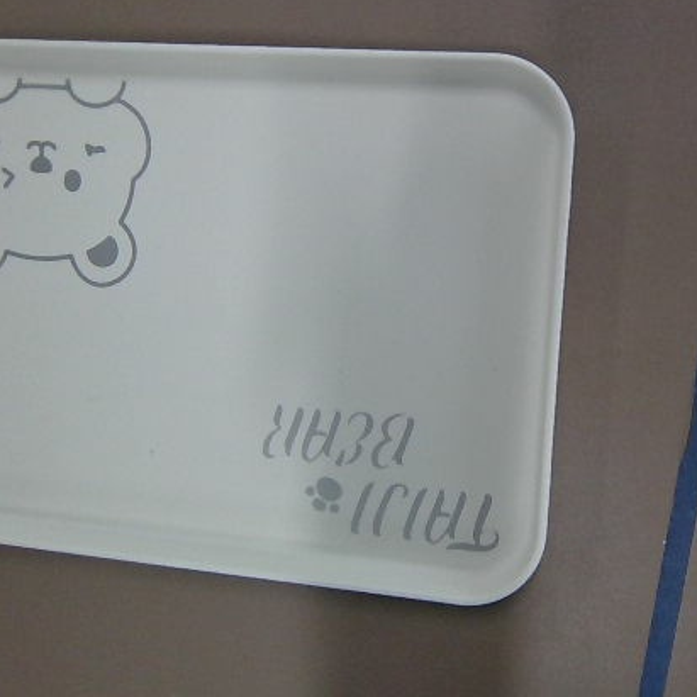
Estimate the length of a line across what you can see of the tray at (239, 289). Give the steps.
Physical size ≈ 22.4 cm
Edges: (231, 572), (246, 49)
Size in pixels = √((246 - 231)² + (572 - 49)²) = 523 px
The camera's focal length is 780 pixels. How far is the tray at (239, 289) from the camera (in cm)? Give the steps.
Depth = focal length · physical size / size in pixels = 780 · 22.4 / 523 = 33.4 cm
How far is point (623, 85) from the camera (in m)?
0.312
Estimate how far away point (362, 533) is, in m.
0.335
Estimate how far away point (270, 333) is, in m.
0.337
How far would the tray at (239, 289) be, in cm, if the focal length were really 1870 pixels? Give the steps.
Depth = focal length · physical size / size in pixels = 1870 · 22.4 / 523 = 80.1 cm
